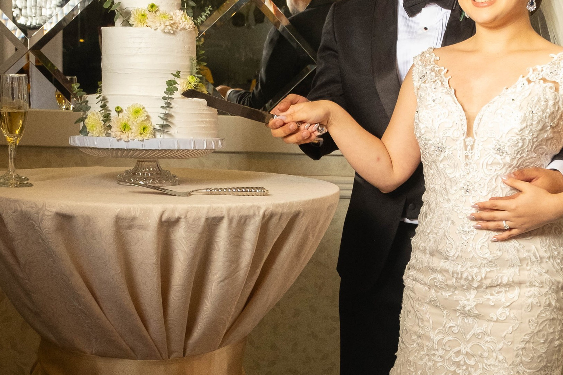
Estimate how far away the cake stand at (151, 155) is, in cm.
201.3
